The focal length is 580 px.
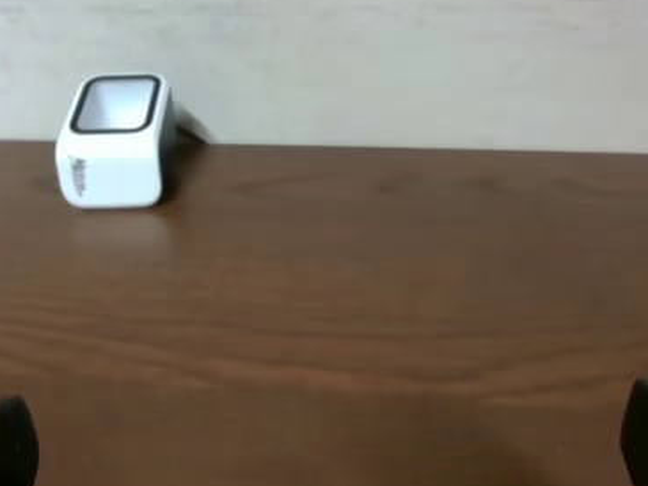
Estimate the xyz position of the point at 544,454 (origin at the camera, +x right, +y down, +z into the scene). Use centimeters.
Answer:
(10.8, 10.4, 28.3)

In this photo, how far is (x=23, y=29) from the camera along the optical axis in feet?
1.903

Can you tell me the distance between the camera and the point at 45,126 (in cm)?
63.5

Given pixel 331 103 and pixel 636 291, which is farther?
pixel 331 103

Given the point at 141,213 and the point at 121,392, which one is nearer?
the point at 121,392

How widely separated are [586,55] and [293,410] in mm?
447

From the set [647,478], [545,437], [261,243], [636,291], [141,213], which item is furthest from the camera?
[141,213]

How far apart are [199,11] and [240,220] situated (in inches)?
8.85

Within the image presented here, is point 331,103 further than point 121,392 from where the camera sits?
Yes

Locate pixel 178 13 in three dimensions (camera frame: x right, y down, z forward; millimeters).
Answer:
(-143, -226, 558)

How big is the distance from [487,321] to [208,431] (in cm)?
18.4

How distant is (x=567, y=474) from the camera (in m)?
0.275

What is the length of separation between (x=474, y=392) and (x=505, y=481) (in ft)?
0.182

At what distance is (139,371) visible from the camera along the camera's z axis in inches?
13.25

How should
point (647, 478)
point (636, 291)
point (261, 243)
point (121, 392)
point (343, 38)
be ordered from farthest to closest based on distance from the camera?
point (343, 38) → point (261, 243) → point (636, 291) → point (121, 392) → point (647, 478)

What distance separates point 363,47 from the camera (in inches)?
22.06

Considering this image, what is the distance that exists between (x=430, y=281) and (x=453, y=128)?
0.810ft

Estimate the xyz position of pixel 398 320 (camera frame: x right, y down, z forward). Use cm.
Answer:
(4.8, 4.9, 37.1)

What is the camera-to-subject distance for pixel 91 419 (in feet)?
1.009

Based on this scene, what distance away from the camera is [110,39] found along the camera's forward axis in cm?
57.8

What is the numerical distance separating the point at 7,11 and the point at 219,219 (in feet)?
1.074

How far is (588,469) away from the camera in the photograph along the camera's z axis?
276 millimetres

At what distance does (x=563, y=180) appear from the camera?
0.537 metres
